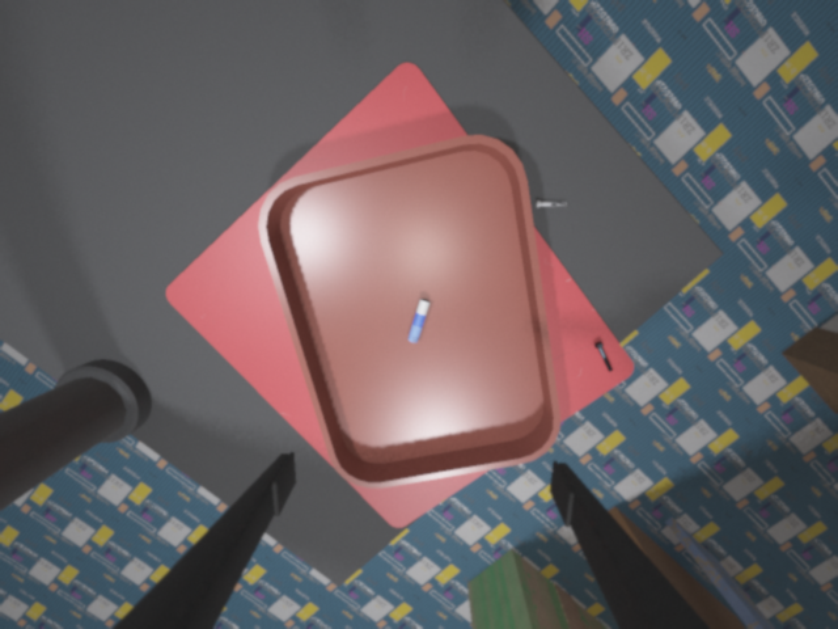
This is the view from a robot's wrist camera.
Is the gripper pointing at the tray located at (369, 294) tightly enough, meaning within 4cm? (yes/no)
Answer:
no
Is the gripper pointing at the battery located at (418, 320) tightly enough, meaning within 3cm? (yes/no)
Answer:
yes
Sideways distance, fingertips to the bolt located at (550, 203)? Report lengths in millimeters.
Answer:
For the bolt located at (550, 203): 116mm to the right.
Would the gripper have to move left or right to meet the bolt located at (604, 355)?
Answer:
Right, judging by the image.
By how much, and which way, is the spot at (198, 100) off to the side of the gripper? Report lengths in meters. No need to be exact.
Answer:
Looks like 0.21m to the left.
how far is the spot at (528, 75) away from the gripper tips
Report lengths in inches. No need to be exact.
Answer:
Something like 13in.
